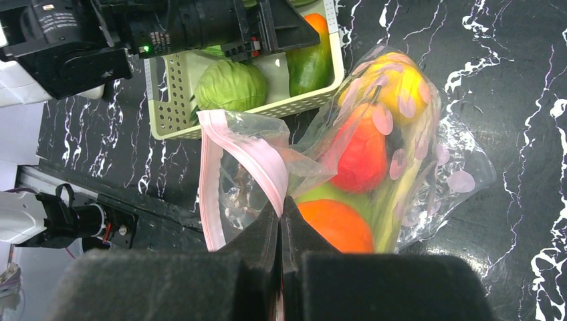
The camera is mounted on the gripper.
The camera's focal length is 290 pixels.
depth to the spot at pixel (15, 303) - 0.71 metres
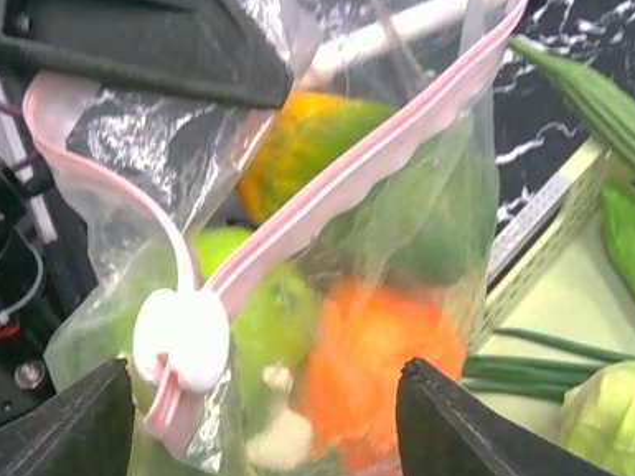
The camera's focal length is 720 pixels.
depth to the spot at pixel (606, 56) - 0.58 metres
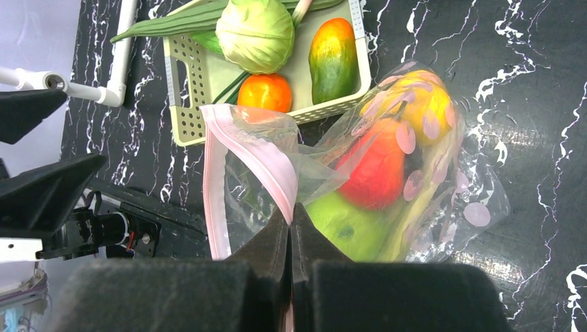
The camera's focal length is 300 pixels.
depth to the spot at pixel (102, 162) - 0.26 metres
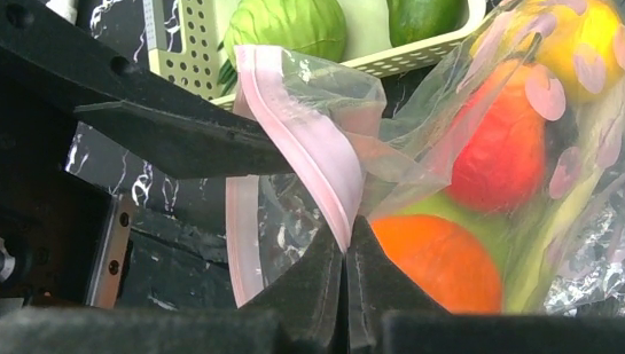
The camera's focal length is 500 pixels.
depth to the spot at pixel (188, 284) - 0.55 metres
